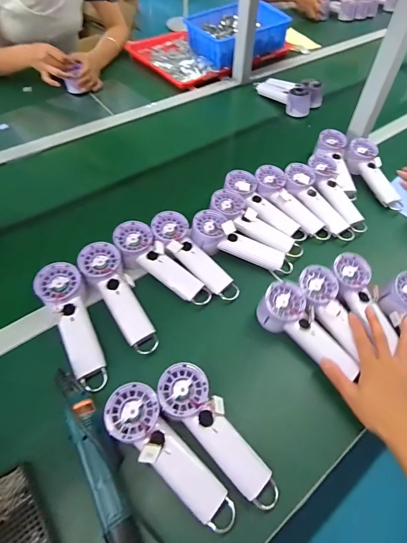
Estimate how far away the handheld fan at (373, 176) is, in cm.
79.1
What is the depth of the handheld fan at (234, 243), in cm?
63.2
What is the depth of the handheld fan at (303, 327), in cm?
53.6
